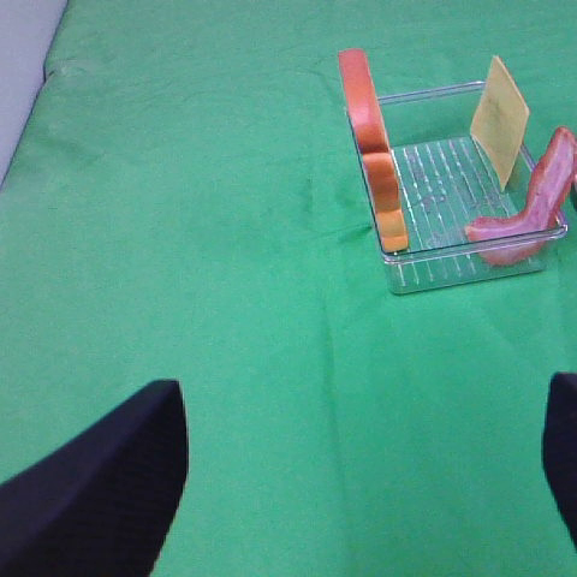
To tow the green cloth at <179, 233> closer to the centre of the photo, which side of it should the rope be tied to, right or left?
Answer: right
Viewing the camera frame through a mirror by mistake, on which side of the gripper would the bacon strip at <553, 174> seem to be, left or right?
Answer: left
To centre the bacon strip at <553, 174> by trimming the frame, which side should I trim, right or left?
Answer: left
